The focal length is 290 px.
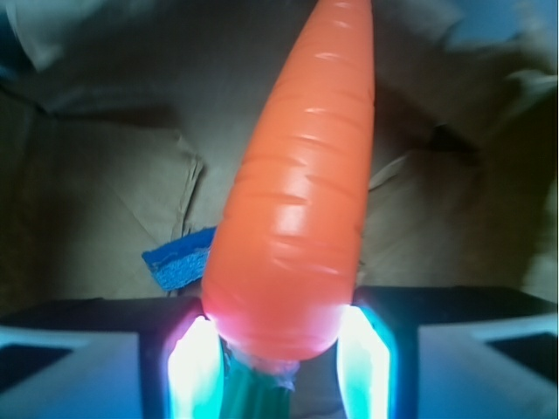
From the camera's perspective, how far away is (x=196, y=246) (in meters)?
0.143

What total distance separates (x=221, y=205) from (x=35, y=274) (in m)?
0.123

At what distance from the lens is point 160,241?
170mm

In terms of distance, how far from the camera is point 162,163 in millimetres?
172

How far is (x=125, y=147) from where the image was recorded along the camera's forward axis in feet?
0.563

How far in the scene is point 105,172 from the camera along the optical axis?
0.171 m

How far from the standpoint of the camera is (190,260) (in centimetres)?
14.0

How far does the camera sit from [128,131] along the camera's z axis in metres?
0.172

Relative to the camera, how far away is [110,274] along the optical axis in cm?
16.8

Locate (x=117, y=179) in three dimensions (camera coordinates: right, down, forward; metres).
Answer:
(-0.089, -0.021, 0.171)

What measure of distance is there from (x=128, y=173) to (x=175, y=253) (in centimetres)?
6.6

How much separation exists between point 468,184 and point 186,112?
17.3 cm

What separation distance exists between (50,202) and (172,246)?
9.3 cm

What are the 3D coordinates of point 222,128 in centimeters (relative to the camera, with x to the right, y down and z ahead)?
(-2.7, -5.2, 17.6)

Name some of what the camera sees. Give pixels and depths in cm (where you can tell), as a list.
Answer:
- green stem (253, 394)
- carrot (298, 202)
- blue block (179, 263): 13.9 cm
